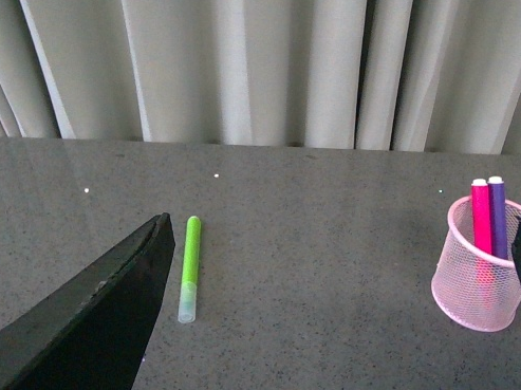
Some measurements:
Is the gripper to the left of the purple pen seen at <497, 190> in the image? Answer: Yes.
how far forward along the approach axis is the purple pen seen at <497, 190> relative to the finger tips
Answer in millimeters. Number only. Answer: 227
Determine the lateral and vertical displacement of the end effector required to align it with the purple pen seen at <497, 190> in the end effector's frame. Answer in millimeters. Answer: 167 right / 155 down
